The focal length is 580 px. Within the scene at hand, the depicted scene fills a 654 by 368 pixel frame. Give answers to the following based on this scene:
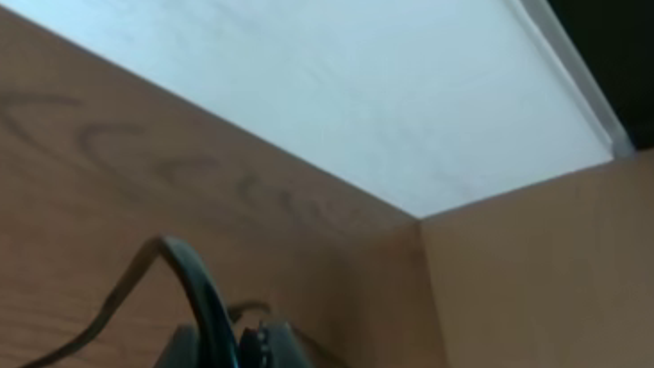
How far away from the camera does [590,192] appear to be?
105.7 centimetres

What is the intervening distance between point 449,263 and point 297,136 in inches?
18.86

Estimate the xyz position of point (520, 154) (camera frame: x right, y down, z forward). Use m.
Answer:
(0.304, -0.049, 0.988)

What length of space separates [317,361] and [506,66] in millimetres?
434

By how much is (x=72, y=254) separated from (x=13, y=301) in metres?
0.070

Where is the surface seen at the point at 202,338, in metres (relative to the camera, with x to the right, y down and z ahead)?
(-0.018, 0.022, 0.083)

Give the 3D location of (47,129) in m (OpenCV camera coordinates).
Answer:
(-0.257, -0.050, 0.500)

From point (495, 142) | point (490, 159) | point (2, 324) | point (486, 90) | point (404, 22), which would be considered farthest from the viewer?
point (490, 159)

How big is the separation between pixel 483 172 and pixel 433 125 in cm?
22.7

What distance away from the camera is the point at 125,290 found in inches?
20.32

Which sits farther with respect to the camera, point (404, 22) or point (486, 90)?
point (486, 90)

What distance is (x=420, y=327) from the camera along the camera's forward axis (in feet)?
3.449

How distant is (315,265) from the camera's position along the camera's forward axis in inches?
32.43

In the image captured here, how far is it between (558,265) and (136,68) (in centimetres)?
78.2

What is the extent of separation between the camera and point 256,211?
74.5 cm

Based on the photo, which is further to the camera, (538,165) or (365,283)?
(538,165)

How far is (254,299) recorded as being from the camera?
0.687 metres

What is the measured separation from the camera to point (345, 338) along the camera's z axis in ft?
2.733

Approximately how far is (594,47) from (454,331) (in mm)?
547

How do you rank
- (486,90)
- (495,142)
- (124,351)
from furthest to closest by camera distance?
(495,142) > (486,90) > (124,351)

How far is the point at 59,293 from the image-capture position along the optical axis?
46.4 cm

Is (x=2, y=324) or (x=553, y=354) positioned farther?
(x=553, y=354)

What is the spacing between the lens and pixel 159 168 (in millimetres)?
613
